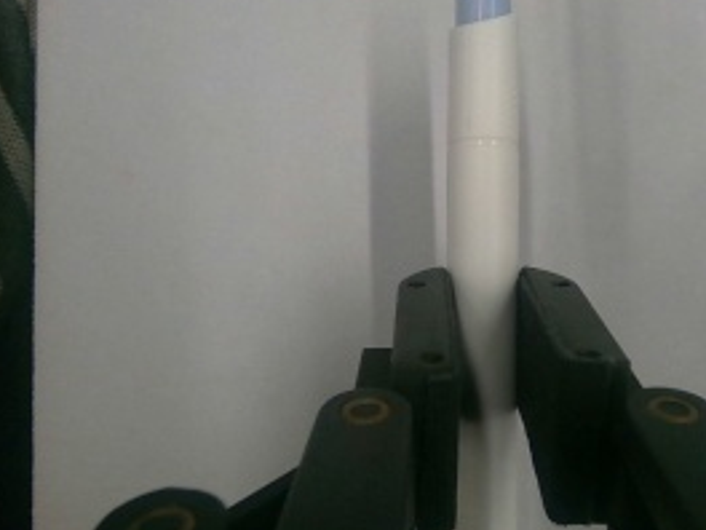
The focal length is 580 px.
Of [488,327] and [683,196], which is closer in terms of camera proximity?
[488,327]

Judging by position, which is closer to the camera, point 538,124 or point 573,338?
point 573,338

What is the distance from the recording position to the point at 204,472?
0.413 feet

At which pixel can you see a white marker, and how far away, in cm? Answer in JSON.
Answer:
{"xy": [482, 228], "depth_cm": 8.8}

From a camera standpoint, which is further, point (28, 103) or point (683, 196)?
point (28, 103)

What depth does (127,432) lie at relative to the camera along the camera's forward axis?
12.7cm

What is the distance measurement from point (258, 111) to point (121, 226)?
1.52 inches

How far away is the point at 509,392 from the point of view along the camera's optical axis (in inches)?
3.58

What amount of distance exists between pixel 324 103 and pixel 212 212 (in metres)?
0.04

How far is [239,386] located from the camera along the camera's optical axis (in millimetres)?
127

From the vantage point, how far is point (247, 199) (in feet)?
0.43

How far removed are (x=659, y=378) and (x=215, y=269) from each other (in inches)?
4.03

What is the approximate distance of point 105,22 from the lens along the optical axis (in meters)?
0.14

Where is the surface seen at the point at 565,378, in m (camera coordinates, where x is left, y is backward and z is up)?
(-0.025, -0.067, -0.014)

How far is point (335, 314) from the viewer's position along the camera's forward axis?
128mm

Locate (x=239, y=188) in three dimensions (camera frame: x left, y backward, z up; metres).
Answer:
(0.024, -0.132, 0.017)

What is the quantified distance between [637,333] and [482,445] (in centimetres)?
5.9

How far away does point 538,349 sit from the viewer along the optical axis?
0.256 ft
